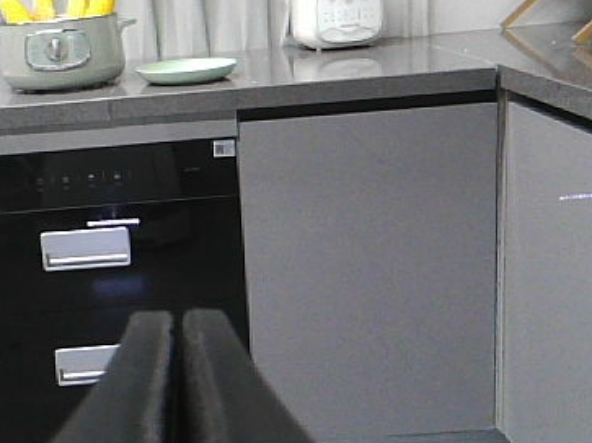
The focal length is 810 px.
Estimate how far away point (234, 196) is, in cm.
147.4
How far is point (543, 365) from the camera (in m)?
1.365
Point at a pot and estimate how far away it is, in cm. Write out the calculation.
Position in the image: (61, 54)
Endpoints: (1, 59), (121, 48)
Size in pixels = √((121 − 1)² + (59 − 48)²) = 121 px
Actual size ≈ 24.3 cm
Depth = focal length × actual size ÷ size in pixels = 810 × 24.3 ÷ 121 = 162.7 cm
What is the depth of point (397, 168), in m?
1.483
